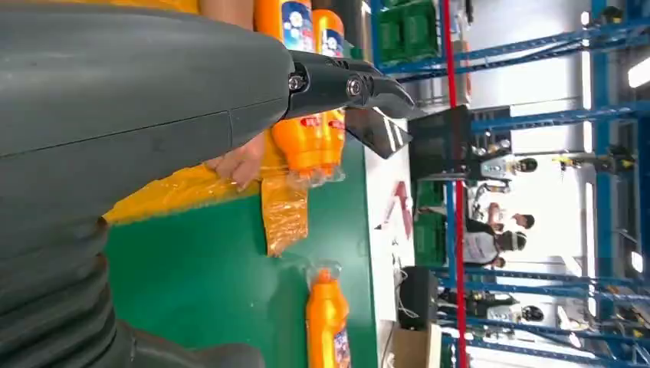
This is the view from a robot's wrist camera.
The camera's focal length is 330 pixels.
Q1. Give me the direct distance from pixel (114, 225) to pixel (325, 122). [cm] Format: JSON
A1. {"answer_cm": 30}

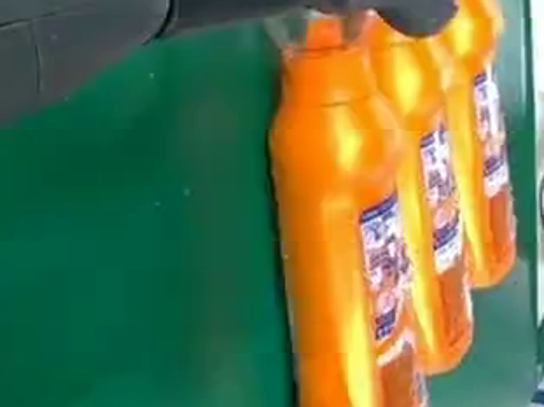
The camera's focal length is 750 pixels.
Q2. Give me the direct distance from pixel (235, 37) to pixel (471, 259). [cm] Format: JSON
A2. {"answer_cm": 30}

